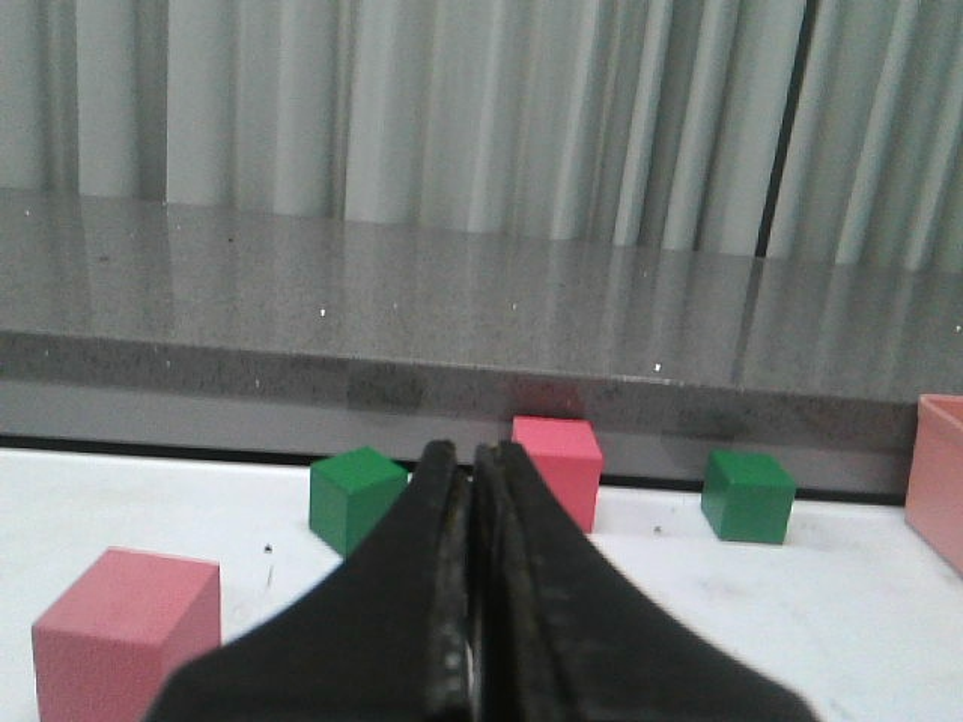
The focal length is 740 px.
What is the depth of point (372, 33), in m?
1.092
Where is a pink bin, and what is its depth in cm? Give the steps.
Position in the image: (935, 497)
Edge pixels: (934, 394), (934, 548)
Apparent size = 548 - 394 = 154 px
Real size: about 11.5 cm
Distance = focal length * real size / apparent size = 740 * 11.5 / 154 = 55.3 cm
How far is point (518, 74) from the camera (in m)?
1.133
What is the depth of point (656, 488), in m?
0.612
